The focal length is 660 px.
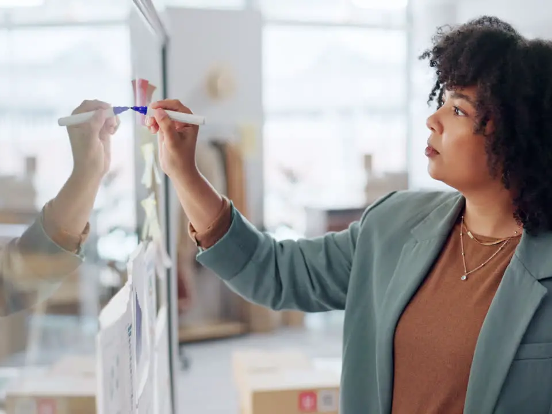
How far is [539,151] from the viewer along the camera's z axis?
1.19 meters

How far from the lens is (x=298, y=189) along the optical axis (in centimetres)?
633

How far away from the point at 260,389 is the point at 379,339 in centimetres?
108

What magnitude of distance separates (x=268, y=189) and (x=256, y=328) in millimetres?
1325

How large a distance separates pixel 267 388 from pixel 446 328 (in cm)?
119

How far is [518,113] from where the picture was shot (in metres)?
1.19

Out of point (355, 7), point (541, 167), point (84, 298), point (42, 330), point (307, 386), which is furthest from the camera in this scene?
point (355, 7)

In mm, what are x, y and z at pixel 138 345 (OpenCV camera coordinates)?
(-224, 227, 1091)

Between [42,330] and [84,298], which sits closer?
[42,330]

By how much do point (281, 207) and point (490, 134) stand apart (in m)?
5.09

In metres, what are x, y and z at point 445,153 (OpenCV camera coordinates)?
(0.32, -0.10, 1.23)

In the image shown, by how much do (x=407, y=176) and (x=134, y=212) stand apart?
5.40 m

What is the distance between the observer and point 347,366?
1360 millimetres

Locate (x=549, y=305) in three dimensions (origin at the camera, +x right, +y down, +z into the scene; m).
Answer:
(0.48, 0.17, 1.13)

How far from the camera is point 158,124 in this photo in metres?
1.16

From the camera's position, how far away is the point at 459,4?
6.70 metres

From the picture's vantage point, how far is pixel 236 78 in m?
5.74

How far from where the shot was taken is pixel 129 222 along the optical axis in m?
1.32

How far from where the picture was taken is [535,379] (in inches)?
43.6

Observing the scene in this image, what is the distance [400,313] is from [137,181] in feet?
1.88

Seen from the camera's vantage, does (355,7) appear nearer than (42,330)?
No

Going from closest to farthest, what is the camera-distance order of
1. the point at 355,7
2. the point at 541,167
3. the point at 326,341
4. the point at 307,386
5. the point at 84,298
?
the point at 84,298, the point at 541,167, the point at 307,386, the point at 326,341, the point at 355,7
